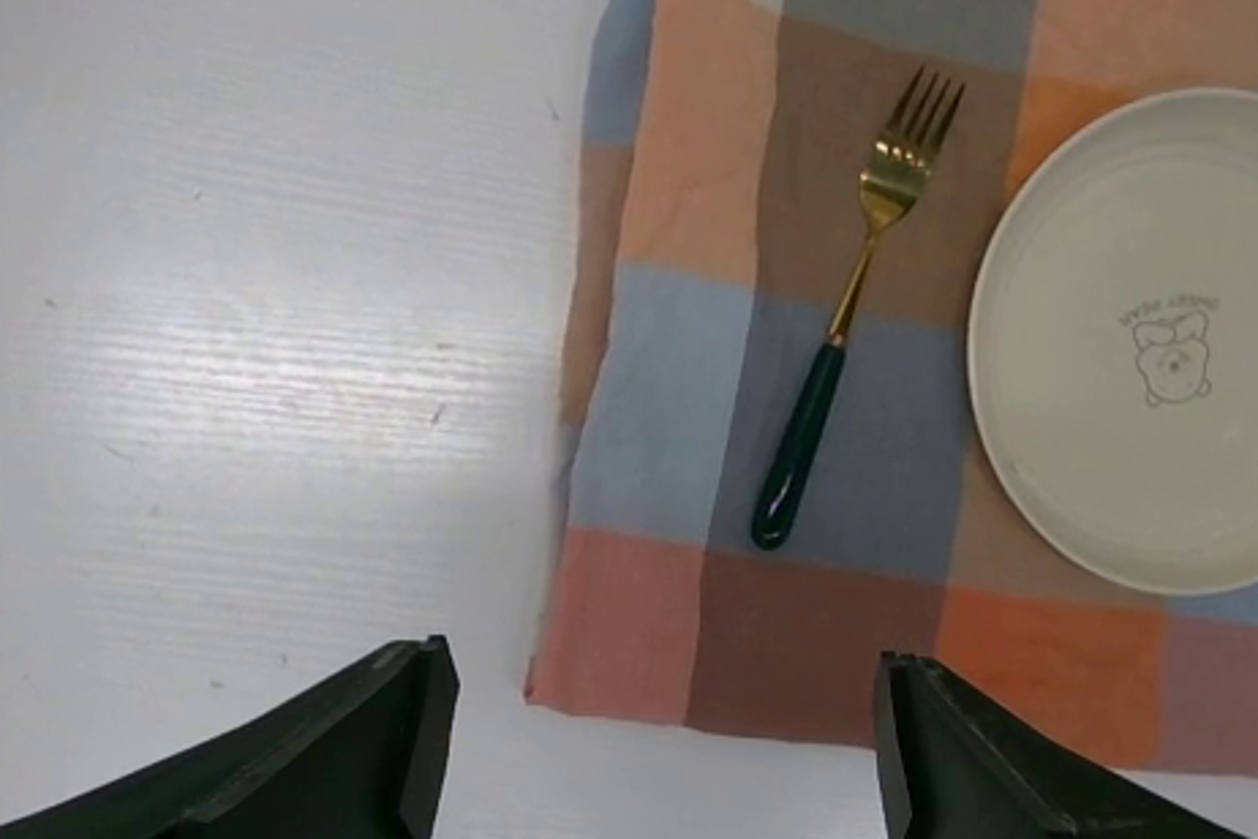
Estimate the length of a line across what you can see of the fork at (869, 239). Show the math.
Real span ≈ 19.2 cm
Edges: (752, 538), (935, 75)
Span in the image = √((935 - 752)² + (538 - 75)²) = 498 px
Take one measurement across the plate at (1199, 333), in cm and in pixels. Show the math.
Real span ≈ 20.0 cm
Edges: (1198, 91), (1198, 592)
Span in the image = 592 - 91 = 501 px
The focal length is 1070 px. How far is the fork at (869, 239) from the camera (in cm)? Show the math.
Distance = focal length × real span / span in the image = 1070 × 19.2 / 498 = 41.3 cm
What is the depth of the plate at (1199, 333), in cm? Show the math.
Distance = focal length × real span / span in the image = 1070 × 20.0 / 501 = 42.7 cm
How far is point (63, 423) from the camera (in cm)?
38.5
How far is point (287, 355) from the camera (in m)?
0.394
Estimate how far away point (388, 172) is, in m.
0.391
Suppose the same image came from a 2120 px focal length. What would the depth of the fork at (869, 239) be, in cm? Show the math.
Distance = focal length × real span / span in the image = 2120 × 19.2 / 498 = 81.7 cm
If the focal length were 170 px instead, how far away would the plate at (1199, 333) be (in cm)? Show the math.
Distance = focal length × real span / span in the image = 170 × 20.0 / 501 = 6.8 cm
